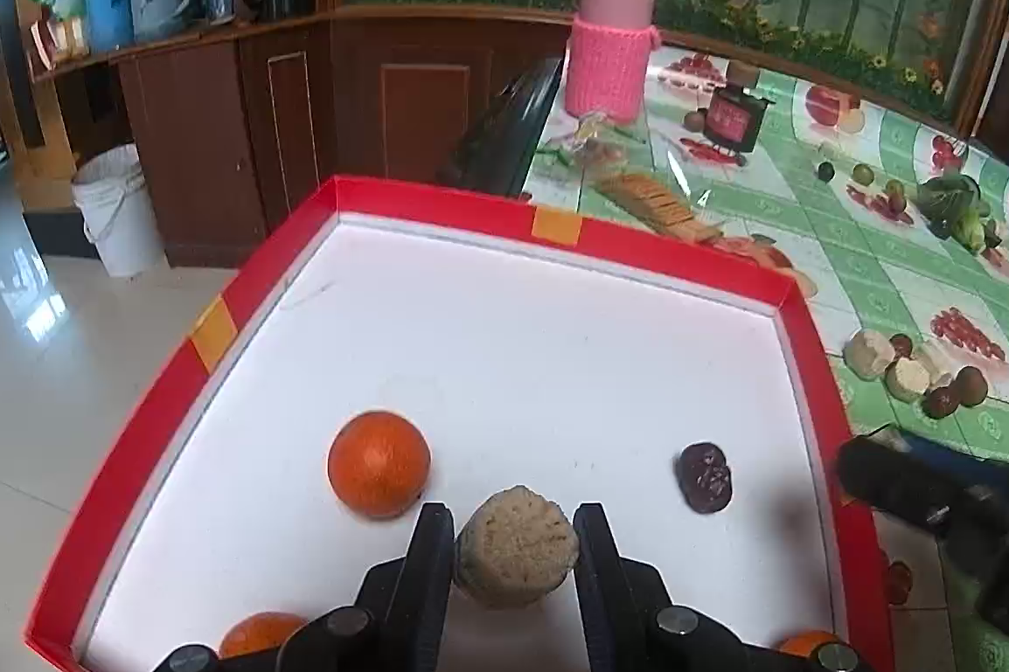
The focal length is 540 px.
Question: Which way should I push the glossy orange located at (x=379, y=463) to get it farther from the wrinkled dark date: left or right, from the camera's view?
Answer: left

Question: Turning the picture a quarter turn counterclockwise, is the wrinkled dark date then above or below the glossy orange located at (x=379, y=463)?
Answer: above

